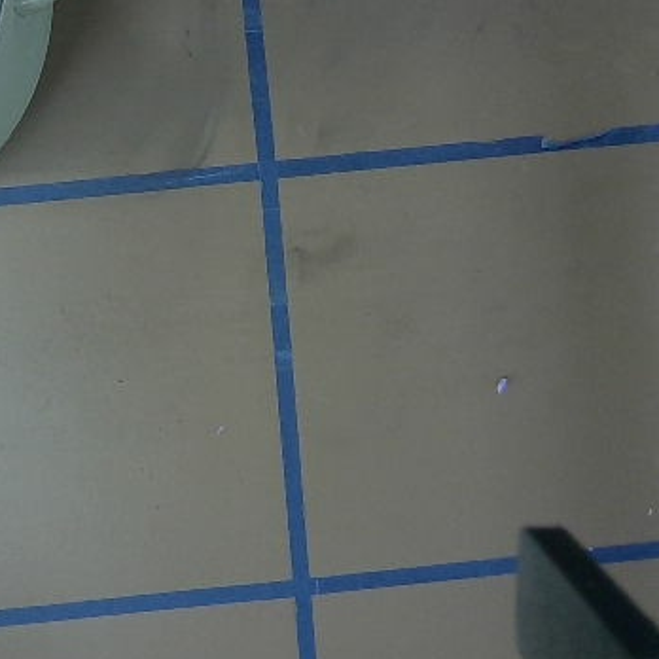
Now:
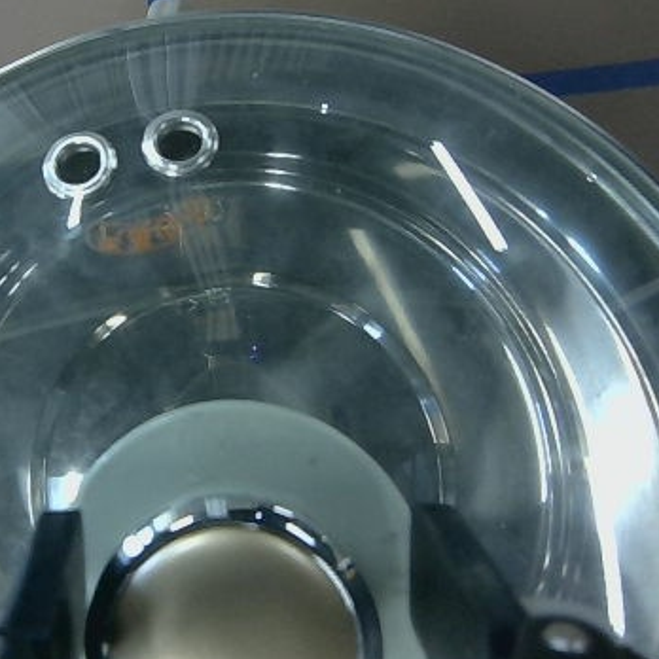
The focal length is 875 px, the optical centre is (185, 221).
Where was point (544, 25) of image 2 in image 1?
out of view
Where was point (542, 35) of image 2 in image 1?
out of view
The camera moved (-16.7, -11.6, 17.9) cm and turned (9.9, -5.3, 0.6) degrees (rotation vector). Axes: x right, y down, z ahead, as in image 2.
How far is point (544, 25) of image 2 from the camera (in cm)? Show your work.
Match in image 1: out of view, so can't triangulate
Depth: about 32.7 cm
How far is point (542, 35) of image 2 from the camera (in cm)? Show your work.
Match in image 1: out of view, so can't triangulate
Depth: about 32.7 cm
